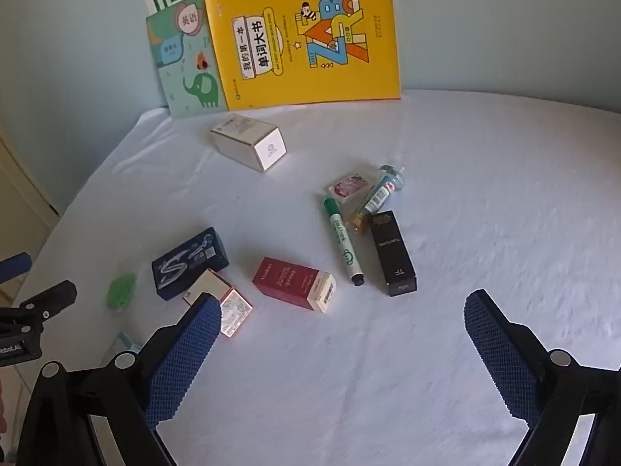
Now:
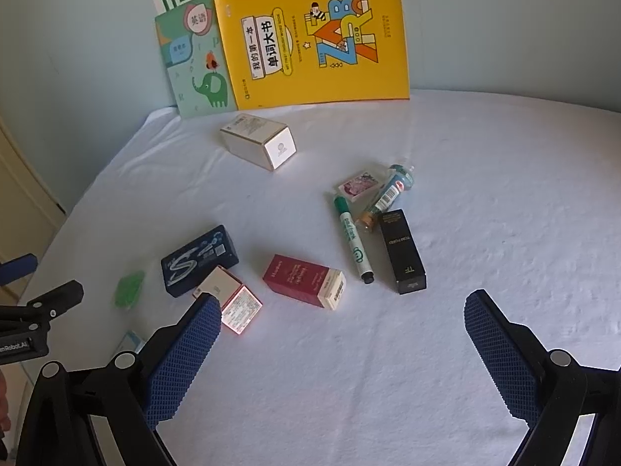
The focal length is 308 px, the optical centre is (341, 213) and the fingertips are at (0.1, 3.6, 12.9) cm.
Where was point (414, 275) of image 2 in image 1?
[404, 277]
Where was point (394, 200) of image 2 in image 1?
[384, 201]
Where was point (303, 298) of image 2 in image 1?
[293, 301]
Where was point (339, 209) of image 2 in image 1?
[330, 210]
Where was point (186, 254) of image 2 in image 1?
[177, 257]
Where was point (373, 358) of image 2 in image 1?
[363, 362]
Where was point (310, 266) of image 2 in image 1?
[300, 269]
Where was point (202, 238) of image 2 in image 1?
[193, 241]
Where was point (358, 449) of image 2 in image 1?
[349, 453]
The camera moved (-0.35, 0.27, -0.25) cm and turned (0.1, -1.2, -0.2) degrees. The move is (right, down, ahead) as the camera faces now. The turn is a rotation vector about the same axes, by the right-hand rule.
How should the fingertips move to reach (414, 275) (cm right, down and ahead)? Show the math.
In image 1: (404, 277)
Lens distortion: small
Corrected for the turn = (404, 277) rotated by (-0.1, 1.2, 0.2) degrees = (411, 278)
Disparity in x = 411 - 414 = -3 px, too small to triangulate
Depth ≈ 24.4 cm
Right of the camera ≈ 6.0 cm
Down from the camera ≈ 5.1 cm
Offset = (right, down, depth) - fingertips = (6.0, 5.1, 24.4) - (0.1, 3.6, 12.9) = (5.9, 1.5, 11.5) cm
Would closing now pinch that exact spot? no
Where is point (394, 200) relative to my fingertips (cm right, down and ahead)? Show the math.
In image 1: (384, 201)
Lens distortion: small
Corrected for the turn = (384, 201) rotated by (-0.1, 1.2, 0.2) degrees = (391, 202)
Disparity in x = 391 - 394 = -3 px, too small to triangulate
Depth ≈ 31.4 cm
Right of the camera = (x - centre x) × depth / focal length = (394 - 341) × 31.4 / 308 = 5.4 cm
Down from the camera = (y - centre y) × depth / focal length = (200 - 213) × 31.4 / 308 = -1.3 cm
Offset = (right, down, depth) - fingertips = (5.4, -1.3, 31.4) - (0.1, 3.6, 12.9) = (5.3, -4.9, 18.5) cm
Would closing now pinch that exact spot? no
